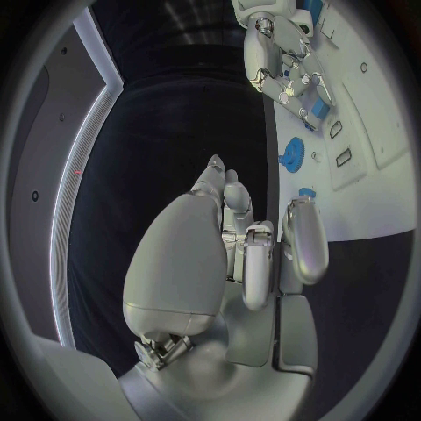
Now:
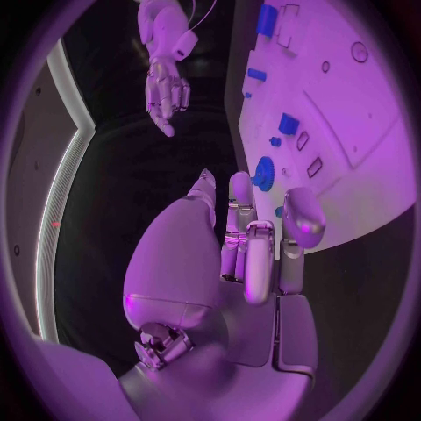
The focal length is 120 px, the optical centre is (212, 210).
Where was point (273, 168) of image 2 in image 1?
[303, 150]
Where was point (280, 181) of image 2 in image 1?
[308, 164]
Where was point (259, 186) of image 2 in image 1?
[286, 166]
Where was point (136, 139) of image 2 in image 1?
[166, 100]
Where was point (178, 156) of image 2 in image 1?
[208, 122]
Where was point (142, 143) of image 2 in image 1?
[172, 104]
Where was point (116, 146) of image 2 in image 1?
[145, 104]
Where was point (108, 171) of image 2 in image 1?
[135, 127]
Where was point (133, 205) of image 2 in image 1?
[158, 162]
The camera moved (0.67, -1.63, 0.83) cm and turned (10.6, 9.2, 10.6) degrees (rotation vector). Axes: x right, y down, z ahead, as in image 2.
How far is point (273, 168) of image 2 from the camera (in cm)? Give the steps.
Match in image 1: (303, 150)
Lens distortion: too large to triangulate
Depth ~ 20.2 cm
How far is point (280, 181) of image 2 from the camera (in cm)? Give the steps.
Match in image 1: (308, 164)
Lens distortion: too large to triangulate
Depth ~ 18.7 cm
